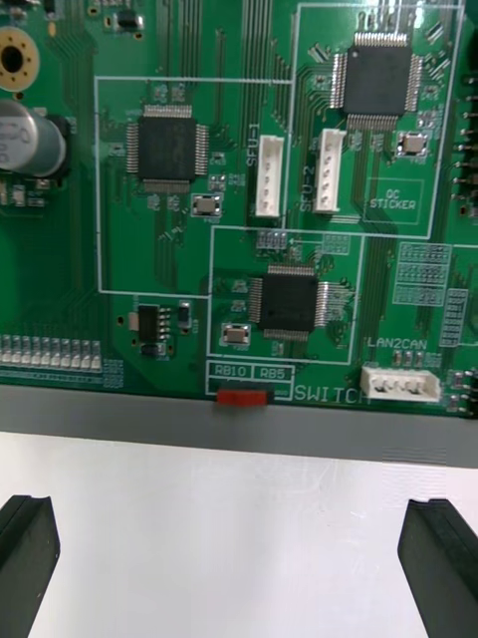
Of the surface at x=358, y=486 and the surface at x=352, y=347, which lies nearer to the camera?
The surface at x=352, y=347
camera to the surface at x=124, y=560 distance pls
250 millimetres
Give the depth of the surface at x=357, y=538 relative to the camera.
235 millimetres
Can you tell how far the surface at x=52, y=241 is from the camera?
71 millimetres
